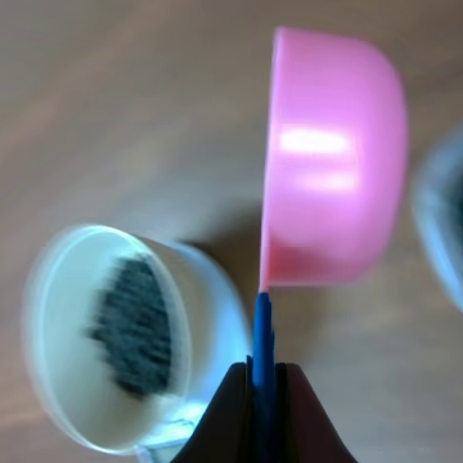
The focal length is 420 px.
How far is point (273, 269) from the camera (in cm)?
10.3
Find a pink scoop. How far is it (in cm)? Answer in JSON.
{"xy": [338, 121], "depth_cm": 9.5}
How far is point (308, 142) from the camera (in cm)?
9.5
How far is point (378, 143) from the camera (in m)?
0.096
